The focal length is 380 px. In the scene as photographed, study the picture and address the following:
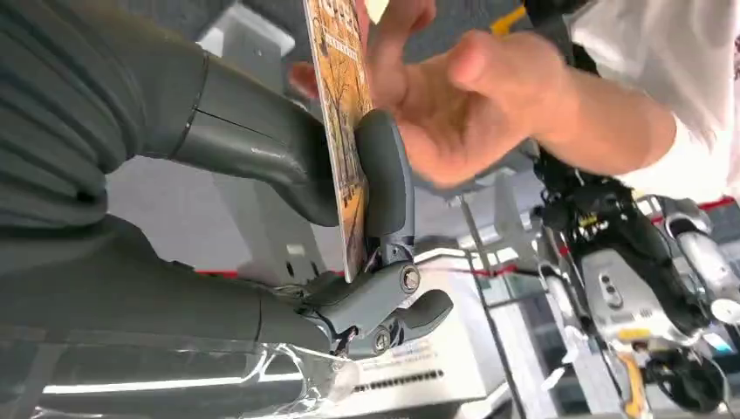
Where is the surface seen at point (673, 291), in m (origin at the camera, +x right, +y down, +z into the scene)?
(1.093, 0.289, 1.349)

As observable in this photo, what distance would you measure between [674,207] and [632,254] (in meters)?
0.23

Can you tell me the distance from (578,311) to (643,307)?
31.7 cm

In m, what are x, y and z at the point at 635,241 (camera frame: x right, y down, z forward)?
(1.015, 0.112, 1.432)

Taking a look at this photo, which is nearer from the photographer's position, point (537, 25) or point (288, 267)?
point (537, 25)

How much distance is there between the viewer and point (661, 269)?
1384 millimetres

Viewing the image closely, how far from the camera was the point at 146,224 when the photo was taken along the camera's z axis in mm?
2442

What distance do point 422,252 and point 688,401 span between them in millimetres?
3629

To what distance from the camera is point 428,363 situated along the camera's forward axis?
4874 mm

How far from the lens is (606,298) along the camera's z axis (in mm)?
1456

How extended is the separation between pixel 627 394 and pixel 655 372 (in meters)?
0.16

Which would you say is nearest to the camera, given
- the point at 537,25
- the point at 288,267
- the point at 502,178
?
the point at 537,25

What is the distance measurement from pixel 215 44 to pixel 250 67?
185 millimetres

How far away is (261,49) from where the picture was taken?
4.385 feet

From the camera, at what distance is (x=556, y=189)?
1687 millimetres

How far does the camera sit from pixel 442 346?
190.08 inches

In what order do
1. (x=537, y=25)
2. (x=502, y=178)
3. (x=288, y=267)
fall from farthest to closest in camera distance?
(x=502, y=178) > (x=288, y=267) > (x=537, y=25)

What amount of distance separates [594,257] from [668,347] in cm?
39.3

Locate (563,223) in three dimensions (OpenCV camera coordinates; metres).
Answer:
(0.816, 0.050, 1.591)

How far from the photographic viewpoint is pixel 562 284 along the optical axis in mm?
1696

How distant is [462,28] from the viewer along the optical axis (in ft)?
5.37
